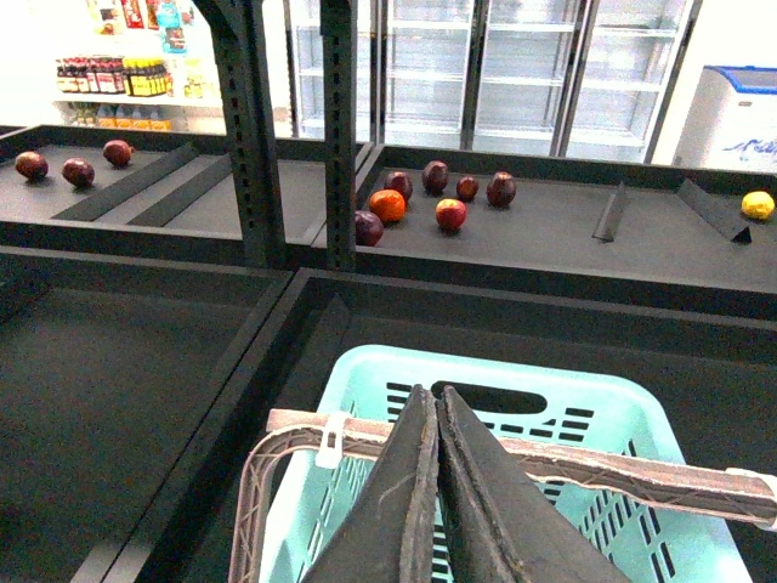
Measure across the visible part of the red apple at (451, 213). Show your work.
Physical size ≈ 8.2 cm
Endpoints: (451, 199), (451, 231)
Size in the image = 231 − 199 = 32 px
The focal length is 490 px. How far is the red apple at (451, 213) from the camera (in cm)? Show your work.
Depth = focal length × physical size ÷ size in the image = 490 × 8.2 ÷ 32 = 125.6 cm
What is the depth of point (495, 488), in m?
0.068
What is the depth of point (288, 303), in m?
0.768
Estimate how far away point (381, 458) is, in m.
0.075
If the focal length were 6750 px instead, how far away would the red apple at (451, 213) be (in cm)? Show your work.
Depth = focal length × physical size ÷ size in the image = 6750 × 8.2 ÷ 32 = 1729.7 cm
